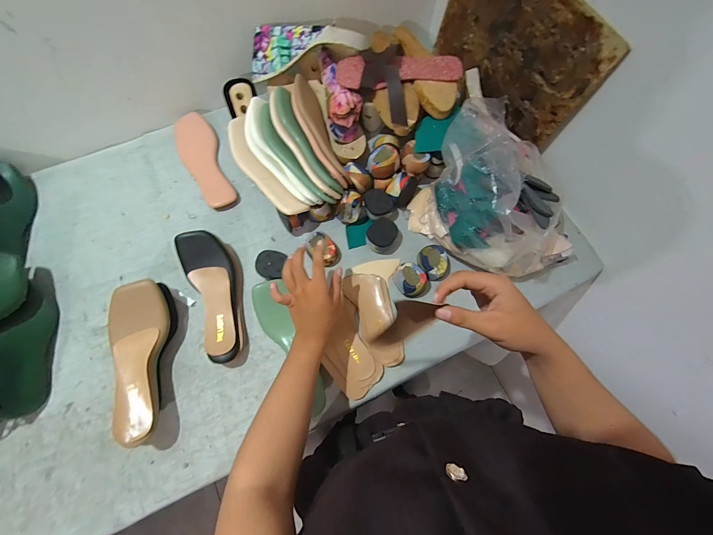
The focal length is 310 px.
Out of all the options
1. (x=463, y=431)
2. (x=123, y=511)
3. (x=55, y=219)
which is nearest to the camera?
(x=463, y=431)

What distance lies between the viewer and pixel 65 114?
57.9 centimetres

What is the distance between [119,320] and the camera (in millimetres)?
485

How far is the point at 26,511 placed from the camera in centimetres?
44.9

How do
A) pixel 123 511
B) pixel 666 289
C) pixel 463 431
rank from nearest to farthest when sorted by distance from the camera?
pixel 463 431 < pixel 123 511 < pixel 666 289

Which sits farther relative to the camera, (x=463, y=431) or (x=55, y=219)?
(x=55, y=219)

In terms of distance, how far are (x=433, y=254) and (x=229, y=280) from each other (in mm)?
363

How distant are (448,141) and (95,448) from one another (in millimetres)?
756

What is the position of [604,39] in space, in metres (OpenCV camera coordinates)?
(0.349, -0.321, 0.439)

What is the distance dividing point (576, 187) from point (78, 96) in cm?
96.0

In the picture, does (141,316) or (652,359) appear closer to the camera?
(141,316)

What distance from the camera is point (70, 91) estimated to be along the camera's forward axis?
54.7 centimetres

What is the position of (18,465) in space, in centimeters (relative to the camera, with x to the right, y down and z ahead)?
(-52.0, 30.4, 47.7)

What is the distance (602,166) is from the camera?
55.9 cm

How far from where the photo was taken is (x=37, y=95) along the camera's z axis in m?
0.533

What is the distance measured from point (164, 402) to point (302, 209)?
1.284 feet

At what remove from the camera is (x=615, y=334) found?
667 millimetres

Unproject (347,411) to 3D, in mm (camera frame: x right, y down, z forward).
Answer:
(-16, 237, 512)

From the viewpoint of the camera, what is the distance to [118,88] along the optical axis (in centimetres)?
57.4

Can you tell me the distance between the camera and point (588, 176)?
59.4 centimetres

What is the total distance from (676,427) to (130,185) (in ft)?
3.819

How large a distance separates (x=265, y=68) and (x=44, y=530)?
812mm

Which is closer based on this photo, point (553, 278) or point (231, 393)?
point (231, 393)
